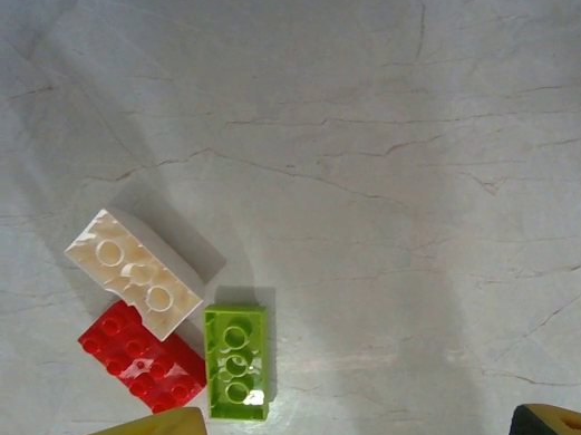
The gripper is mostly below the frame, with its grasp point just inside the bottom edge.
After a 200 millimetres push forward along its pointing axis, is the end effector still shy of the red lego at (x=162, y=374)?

nope

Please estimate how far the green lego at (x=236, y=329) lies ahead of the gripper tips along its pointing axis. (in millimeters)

126

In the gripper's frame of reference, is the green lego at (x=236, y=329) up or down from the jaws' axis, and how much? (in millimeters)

down 62

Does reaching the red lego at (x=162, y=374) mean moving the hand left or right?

left

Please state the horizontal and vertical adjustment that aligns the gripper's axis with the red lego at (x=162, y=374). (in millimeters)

left 99 / down 77

